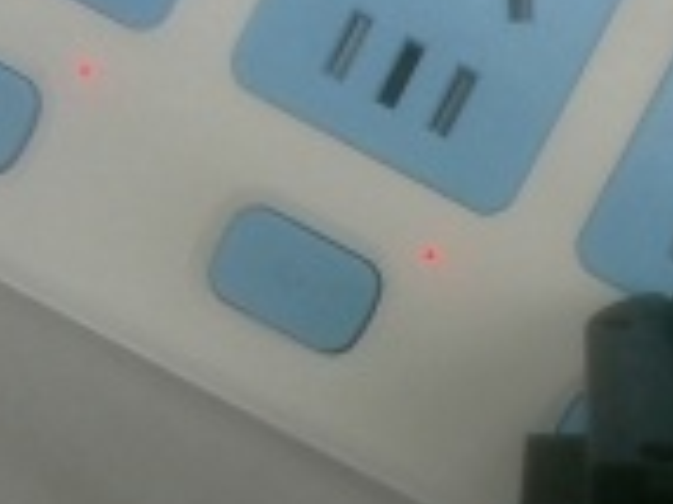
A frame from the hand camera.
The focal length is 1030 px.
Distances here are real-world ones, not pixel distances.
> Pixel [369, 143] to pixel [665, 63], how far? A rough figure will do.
3 cm
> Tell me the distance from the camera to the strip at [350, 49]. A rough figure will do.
11 cm
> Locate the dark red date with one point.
No dark red date in view
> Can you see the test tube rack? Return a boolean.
False
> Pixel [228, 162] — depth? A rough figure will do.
12 cm
